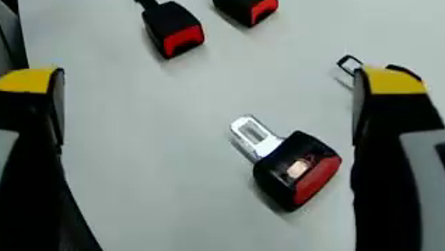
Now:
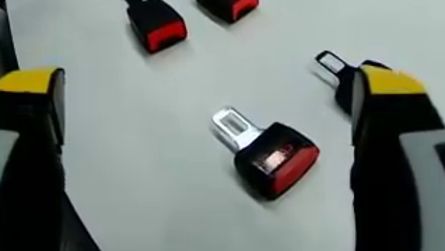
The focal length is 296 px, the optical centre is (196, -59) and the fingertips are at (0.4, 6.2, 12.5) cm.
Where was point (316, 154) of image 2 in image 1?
[338, 164]
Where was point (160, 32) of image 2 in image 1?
[176, 37]
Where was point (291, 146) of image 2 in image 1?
[313, 156]
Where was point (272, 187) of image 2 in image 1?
[292, 198]
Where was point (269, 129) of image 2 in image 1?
[290, 138]
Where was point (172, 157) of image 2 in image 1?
[188, 168]
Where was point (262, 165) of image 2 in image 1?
[283, 176]
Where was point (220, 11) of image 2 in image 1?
[238, 15]
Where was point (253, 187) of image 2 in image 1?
[272, 197]
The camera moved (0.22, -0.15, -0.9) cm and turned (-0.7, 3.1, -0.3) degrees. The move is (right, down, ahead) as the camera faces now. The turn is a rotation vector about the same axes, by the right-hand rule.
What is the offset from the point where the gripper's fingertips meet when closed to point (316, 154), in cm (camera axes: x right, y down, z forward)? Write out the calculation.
Same point in image 1: (338, 164)
Lens distortion: too large to triangulate
Depth ~ 15.8 cm
Right of the camera ~ 8.6 cm
Down from the camera ~ 15.3 cm
Offset = (right, down, depth) - fingertips = (8.6, 15.3, 15.8) - (0.4, 6.2, 12.5) = (8.2, 9.1, 3.3) cm
Between the fingers? no
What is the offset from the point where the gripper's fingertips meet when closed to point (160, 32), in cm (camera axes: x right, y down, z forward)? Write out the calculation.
Same point in image 1: (176, 37)
Lens distortion: small
Corrected for the turn = (176, 37) rotated by (0.7, -3.1, 0.3) degrees = (159, 33)
Parallax in x = 159 - 160 = -1 px, too small to triangulate
Depth ~ 29.6 cm
Right of the camera ~ -3.8 cm
Down from the camera ~ 9.6 cm
Offset = (right, down, depth) - fingertips = (-3.8, 9.6, 29.6) - (0.4, 6.2, 12.5) = (-4.2, 3.4, 17.1) cm
Between the fingers? no
